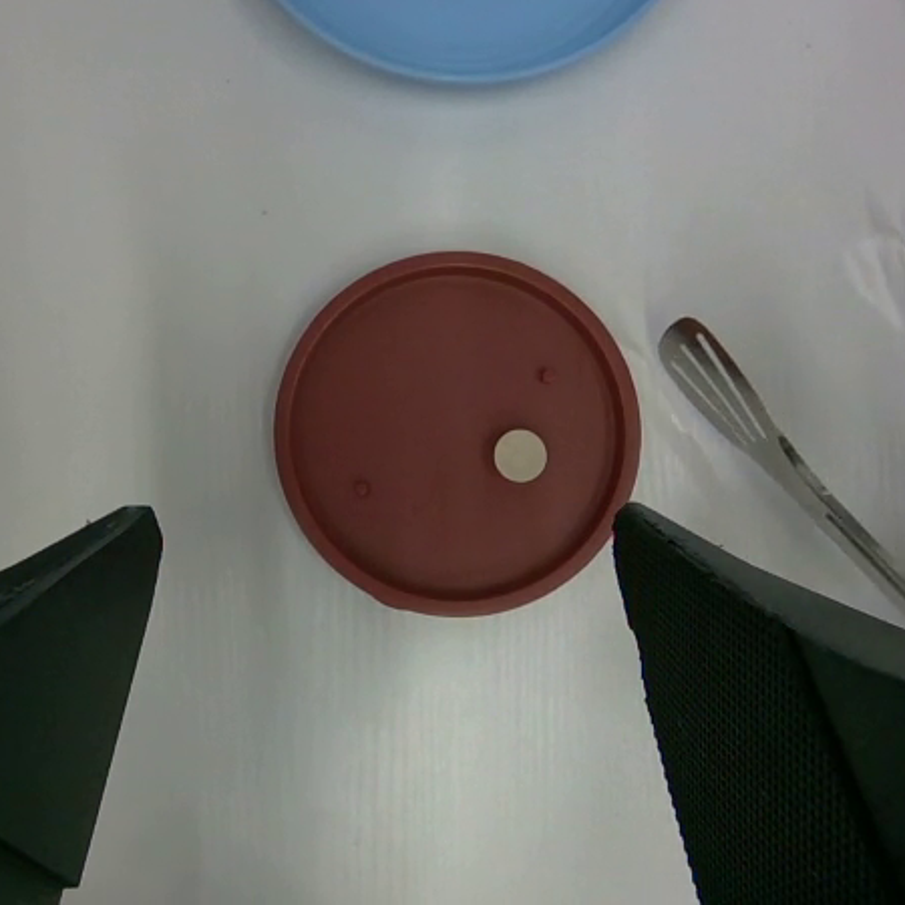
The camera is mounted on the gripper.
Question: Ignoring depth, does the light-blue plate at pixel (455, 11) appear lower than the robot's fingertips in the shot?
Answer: no

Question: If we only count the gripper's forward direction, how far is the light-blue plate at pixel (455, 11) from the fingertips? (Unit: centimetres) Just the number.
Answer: 26

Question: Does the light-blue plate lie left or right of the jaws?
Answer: right

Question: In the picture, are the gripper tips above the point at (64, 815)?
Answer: yes

